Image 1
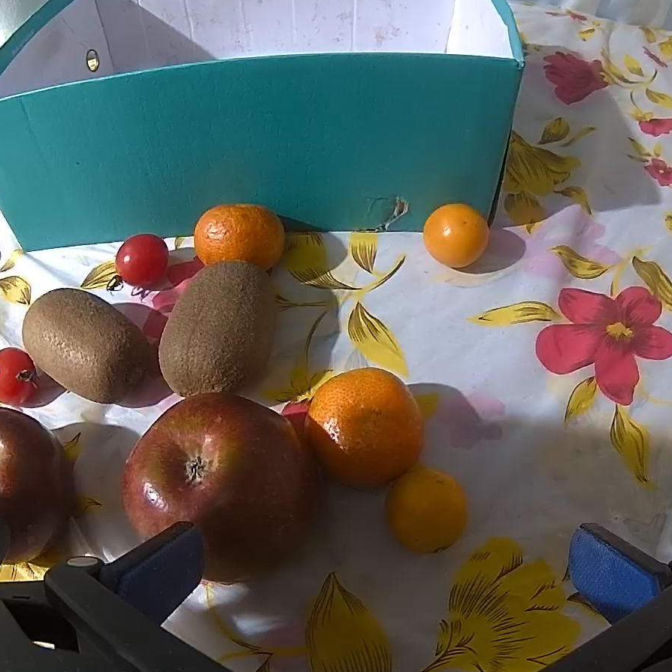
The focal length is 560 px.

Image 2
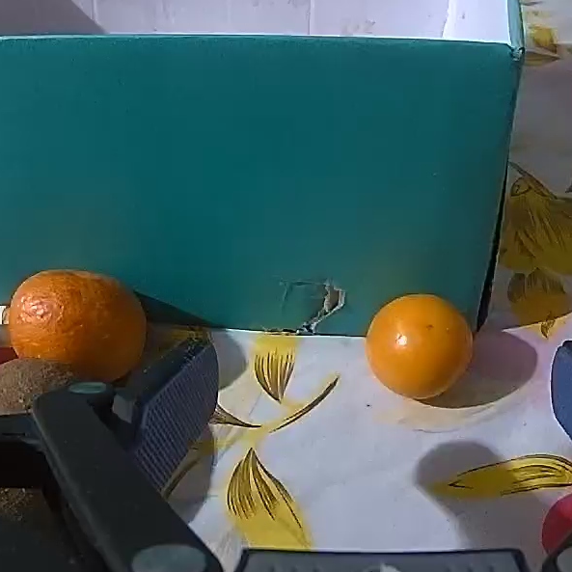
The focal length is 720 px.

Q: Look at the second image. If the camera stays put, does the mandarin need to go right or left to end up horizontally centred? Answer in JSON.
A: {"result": "right"}
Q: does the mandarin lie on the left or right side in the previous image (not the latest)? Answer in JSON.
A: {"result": "right"}
